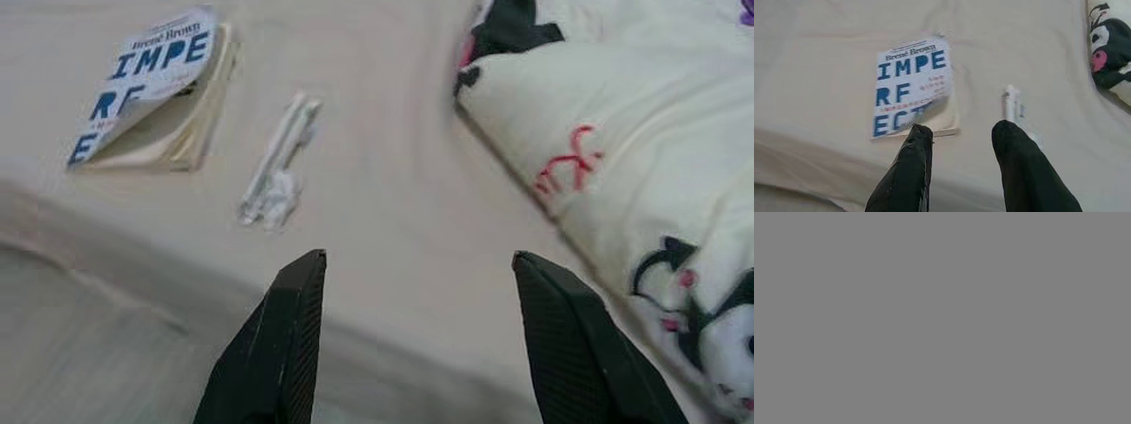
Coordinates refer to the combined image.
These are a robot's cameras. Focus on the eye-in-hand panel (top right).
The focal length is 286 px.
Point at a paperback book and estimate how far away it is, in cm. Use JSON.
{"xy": [912, 89], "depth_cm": 49.1}
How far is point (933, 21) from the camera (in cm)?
62.7
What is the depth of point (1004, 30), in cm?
60.3
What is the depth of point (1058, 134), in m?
0.449
